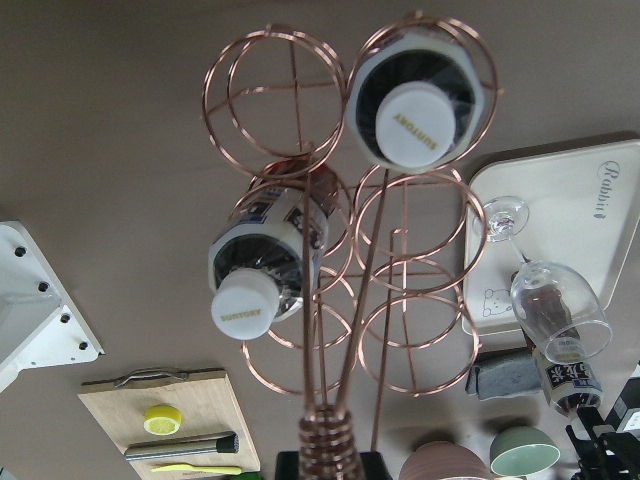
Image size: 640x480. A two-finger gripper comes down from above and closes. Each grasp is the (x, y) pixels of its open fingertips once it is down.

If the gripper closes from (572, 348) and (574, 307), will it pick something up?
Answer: Yes

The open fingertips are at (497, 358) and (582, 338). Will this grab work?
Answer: No

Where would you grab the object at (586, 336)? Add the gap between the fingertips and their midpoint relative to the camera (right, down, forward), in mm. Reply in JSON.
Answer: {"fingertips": [[530, 348], [610, 314]], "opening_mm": 84, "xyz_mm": [258, 92, 481]}

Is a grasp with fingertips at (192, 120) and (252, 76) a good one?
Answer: Yes

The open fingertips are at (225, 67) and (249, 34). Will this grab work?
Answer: No

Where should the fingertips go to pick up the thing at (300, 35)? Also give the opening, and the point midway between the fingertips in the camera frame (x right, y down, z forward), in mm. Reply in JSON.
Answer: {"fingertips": [[222, 33], [251, 68]], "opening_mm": 39, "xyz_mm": [-77, -177, 430]}

